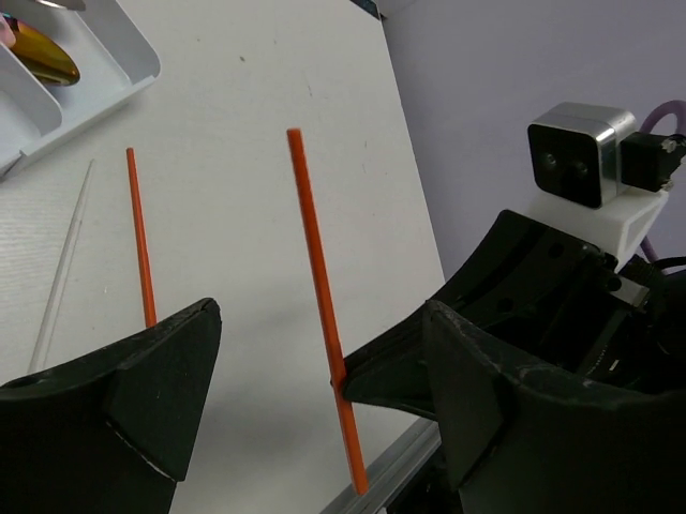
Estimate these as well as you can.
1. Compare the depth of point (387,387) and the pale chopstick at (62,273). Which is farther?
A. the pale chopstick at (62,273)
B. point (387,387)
A.
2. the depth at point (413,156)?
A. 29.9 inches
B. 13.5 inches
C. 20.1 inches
A.
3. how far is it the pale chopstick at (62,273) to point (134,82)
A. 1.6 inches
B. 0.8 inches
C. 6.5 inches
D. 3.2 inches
C.
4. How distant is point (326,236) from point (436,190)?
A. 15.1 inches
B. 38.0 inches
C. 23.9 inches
A.
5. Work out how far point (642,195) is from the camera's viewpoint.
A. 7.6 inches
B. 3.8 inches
A.
